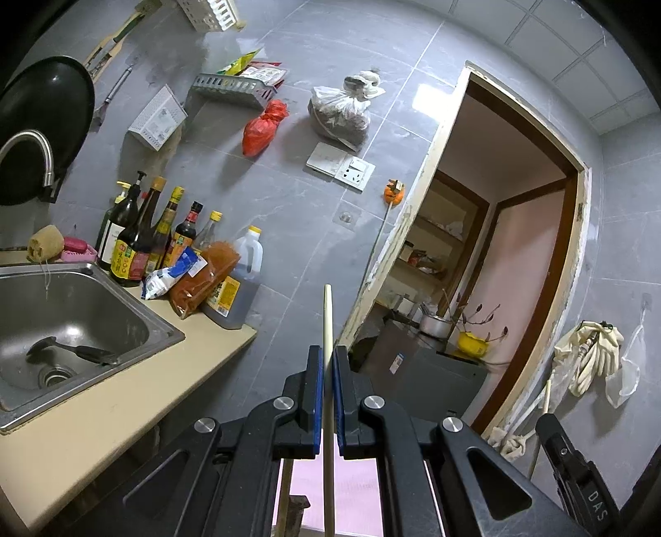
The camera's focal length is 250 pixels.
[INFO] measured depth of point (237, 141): 25 inches.
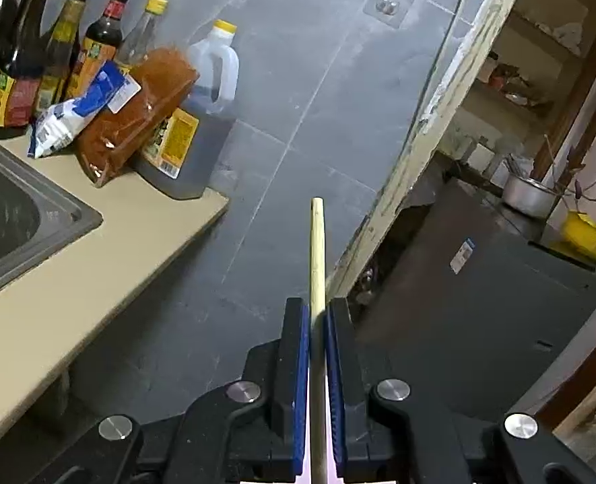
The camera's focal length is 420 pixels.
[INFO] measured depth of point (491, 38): 21 inches.
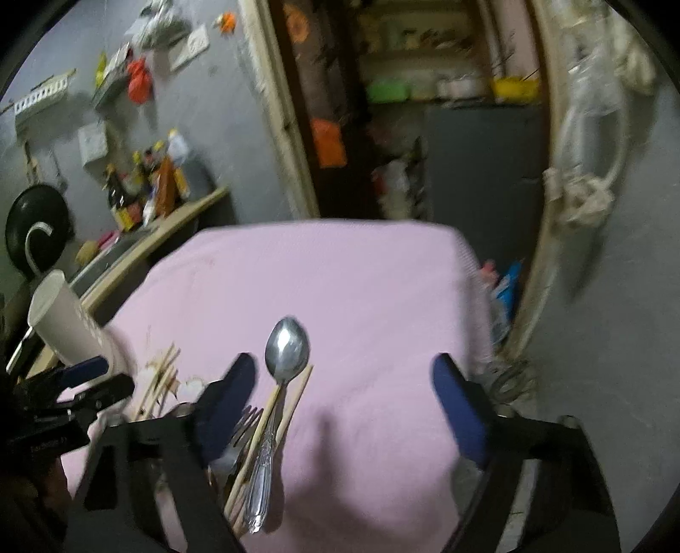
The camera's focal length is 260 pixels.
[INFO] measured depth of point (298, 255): 12 inches.
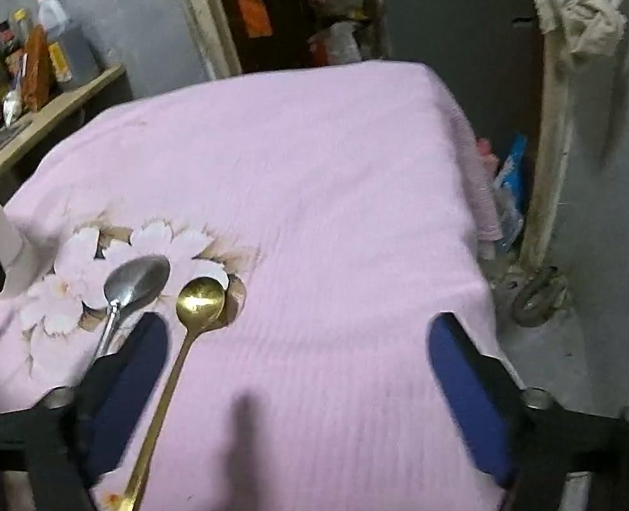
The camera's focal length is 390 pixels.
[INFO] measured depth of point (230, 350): 7 inches.
